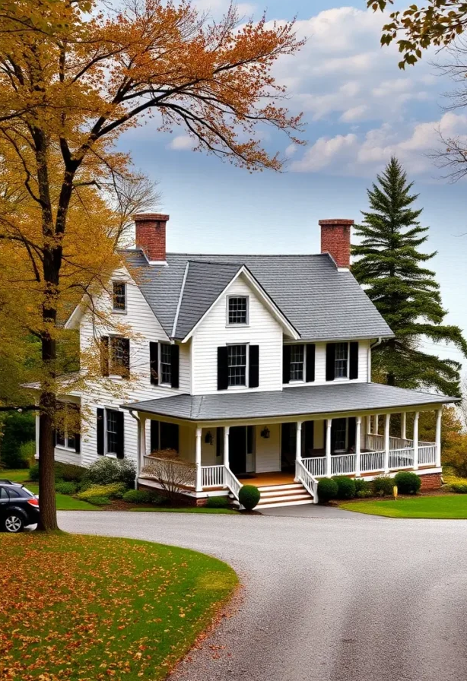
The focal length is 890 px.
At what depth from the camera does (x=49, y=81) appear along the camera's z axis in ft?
61.1

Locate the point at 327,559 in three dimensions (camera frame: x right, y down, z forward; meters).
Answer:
(2.19, 5.11, 20.78)

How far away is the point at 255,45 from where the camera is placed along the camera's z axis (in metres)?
19.0

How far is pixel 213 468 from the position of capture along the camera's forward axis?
106ft

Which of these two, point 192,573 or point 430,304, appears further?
point 430,304

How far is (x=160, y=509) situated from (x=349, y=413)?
27.2ft

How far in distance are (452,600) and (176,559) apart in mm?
6078

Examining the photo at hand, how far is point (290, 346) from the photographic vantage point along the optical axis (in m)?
36.3

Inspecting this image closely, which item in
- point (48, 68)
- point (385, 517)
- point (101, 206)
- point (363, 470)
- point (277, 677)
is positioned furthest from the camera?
point (363, 470)

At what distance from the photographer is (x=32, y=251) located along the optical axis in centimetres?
2257

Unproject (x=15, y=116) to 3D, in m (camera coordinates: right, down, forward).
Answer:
(-3.48, -3.57, 14.41)

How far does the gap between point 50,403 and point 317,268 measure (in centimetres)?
2198

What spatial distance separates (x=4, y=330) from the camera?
18489mm

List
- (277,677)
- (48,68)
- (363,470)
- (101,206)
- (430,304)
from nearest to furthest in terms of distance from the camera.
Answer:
(277,677) < (48,68) < (101,206) < (363,470) < (430,304)

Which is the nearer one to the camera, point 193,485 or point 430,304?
point 193,485

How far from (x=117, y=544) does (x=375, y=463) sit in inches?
679

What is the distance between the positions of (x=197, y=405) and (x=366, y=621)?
17.9m

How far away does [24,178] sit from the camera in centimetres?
2105

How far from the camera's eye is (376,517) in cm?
3008

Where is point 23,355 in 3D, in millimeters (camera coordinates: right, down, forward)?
(-5279, 374, 22533)

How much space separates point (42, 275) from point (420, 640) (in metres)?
13.3

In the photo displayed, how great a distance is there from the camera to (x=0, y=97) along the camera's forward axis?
15.5 metres

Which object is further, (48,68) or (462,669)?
(48,68)
